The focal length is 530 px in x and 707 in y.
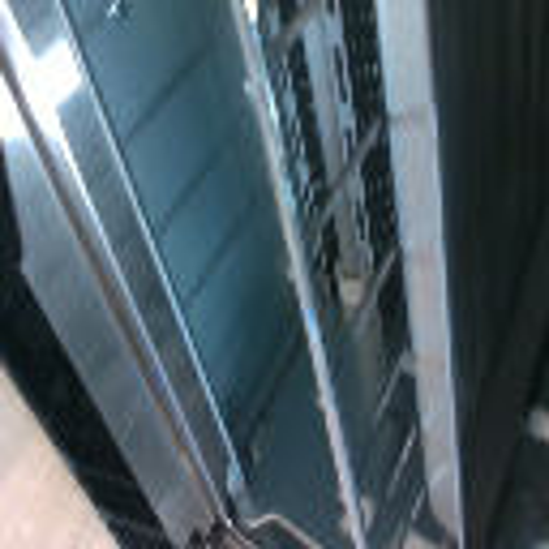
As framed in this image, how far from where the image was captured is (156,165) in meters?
0.164

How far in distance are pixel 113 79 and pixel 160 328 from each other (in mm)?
57

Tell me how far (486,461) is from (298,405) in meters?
0.072

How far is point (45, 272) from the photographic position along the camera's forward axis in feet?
0.452

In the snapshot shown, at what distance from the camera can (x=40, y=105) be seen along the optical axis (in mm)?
129

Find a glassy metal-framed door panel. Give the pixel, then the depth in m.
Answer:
(182, 238), 0.176 m

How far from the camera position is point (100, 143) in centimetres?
14.1

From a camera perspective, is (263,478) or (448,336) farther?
(263,478)

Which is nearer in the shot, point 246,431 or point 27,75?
point 27,75

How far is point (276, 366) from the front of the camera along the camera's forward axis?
22.4 centimetres

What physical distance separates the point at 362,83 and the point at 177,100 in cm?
6.7

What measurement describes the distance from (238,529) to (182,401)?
0.151ft

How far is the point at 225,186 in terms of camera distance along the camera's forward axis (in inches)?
7.44

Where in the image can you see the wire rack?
(353, 182)

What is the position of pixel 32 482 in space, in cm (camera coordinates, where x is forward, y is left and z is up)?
(16.8, 7.6, -4.9)

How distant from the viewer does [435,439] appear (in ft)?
0.477

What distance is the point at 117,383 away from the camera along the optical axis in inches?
6.30

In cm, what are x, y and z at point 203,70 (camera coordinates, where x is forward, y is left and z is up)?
(17.4, 2.3, 5.0)
